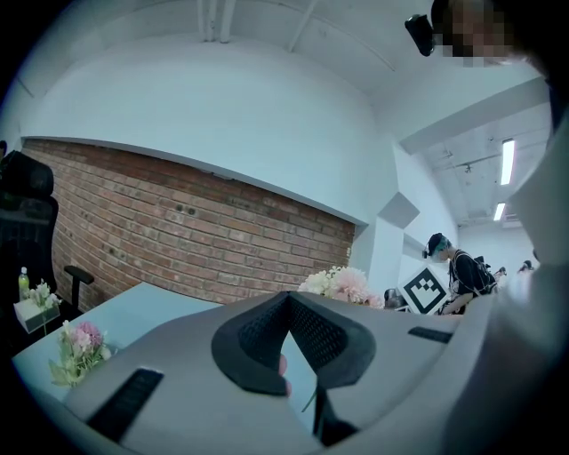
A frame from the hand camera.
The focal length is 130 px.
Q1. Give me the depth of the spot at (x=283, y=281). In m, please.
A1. 0.745

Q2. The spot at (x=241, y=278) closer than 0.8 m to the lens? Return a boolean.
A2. true

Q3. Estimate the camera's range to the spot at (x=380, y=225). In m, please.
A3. 0.803

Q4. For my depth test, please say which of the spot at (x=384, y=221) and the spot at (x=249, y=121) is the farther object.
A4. spot at (x=384, y=221)

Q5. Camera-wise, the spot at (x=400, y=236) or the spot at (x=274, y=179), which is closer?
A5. spot at (x=274, y=179)

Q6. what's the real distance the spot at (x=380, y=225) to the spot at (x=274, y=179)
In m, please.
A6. 0.753

